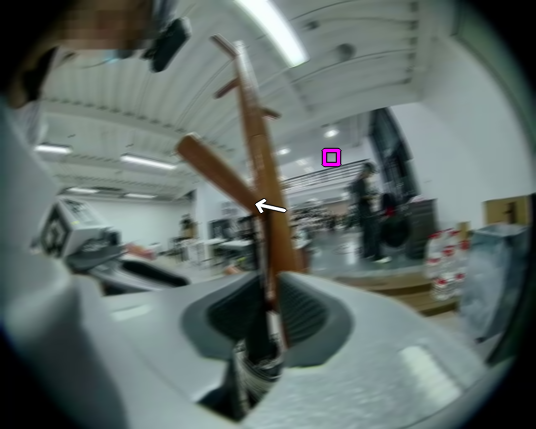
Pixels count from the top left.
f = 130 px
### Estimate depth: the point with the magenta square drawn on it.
576.6 cm

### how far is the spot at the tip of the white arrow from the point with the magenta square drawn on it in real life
701.6 cm

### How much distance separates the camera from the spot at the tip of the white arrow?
10.8 cm

